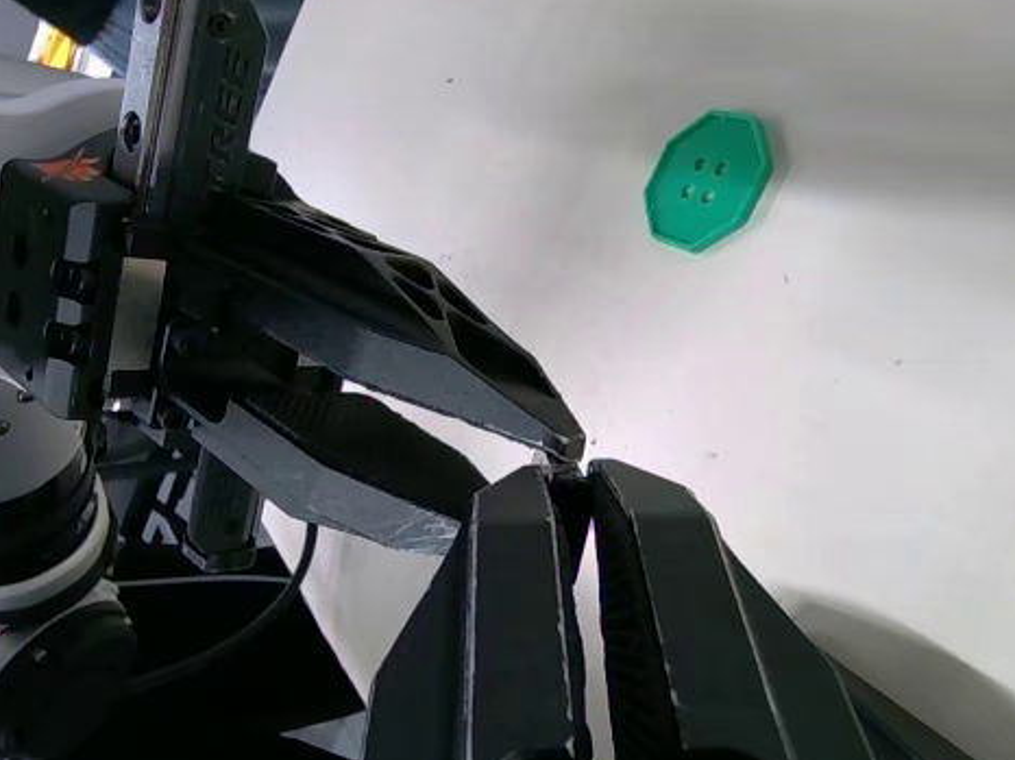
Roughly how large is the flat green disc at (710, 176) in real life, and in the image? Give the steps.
True size ≈ 4.5 cm
Edge pixels: (676, 246), (743, 112)
Apparent size = sqrt((743 - 676)^2 + (246 - 112)^2) = 150 px
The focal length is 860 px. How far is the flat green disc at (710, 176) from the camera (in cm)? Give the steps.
Depth = focal length * true size / apparent size = 860 * 4.5 / 150 = 25.8 cm
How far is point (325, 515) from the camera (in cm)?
13.0
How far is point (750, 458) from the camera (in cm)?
24.1
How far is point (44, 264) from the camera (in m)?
0.133
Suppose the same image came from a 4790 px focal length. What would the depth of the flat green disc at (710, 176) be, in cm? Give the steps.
Depth = focal length * true size / apparent size = 4790 * 4.5 / 150 = 143.7 cm
